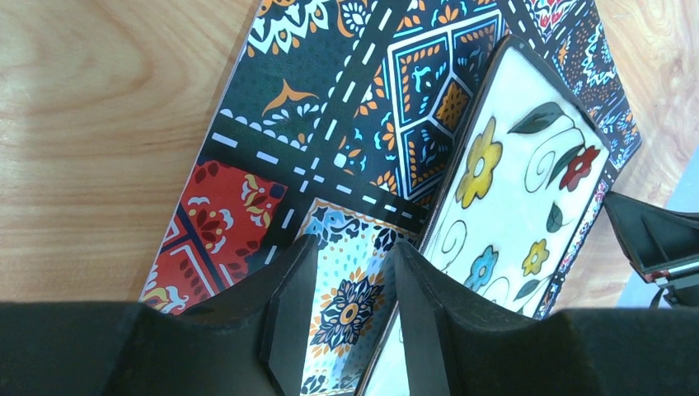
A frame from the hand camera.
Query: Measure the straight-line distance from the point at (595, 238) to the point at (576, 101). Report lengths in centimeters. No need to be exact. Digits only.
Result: 29
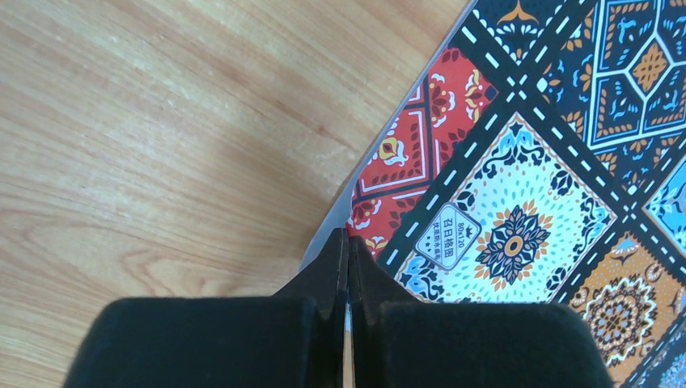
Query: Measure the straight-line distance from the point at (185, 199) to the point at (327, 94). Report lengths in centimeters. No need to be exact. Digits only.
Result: 7
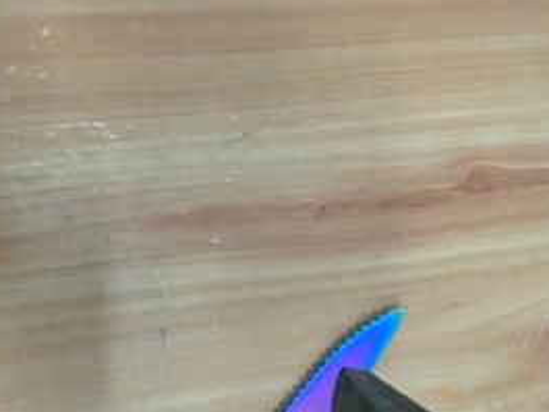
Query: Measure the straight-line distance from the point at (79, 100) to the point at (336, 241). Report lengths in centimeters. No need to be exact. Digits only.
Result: 8
